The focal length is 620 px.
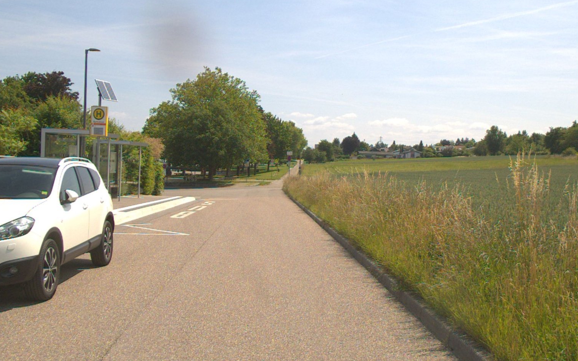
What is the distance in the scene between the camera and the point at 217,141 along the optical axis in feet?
262

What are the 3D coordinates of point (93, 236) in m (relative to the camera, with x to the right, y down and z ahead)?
(-2.86, 0.78, 9.02)

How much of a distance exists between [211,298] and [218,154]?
73081 millimetres

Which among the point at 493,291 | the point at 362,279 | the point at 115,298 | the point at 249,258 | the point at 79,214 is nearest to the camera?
the point at 493,291

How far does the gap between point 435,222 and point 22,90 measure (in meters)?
77.6

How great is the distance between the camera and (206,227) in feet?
57.8

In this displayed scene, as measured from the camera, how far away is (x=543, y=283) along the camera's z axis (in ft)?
16.3

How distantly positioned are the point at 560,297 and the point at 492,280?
4.23 feet

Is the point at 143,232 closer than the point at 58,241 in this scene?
No

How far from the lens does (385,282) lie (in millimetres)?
8599

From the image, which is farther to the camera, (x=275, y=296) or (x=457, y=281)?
(x=275, y=296)

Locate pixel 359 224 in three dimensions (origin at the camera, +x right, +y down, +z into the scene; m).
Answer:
(1.33, 0.80, 11.74)

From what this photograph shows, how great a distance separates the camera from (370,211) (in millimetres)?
11969

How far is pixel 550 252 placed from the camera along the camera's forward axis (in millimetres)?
5005

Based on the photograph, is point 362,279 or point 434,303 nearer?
point 434,303

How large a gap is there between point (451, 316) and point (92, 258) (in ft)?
19.6

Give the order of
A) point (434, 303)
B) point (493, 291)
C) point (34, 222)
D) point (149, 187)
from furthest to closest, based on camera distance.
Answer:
point (149, 187), point (34, 222), point (434, 303), point (493, 291)

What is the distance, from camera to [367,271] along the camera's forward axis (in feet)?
31.3

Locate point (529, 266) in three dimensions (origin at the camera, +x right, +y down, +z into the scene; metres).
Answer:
(1.85, 0.63, 4.76)

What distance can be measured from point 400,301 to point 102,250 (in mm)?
4848

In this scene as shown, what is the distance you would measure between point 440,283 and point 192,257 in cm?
580

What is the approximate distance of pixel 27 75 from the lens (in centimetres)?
7941

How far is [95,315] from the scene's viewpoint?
655 cm
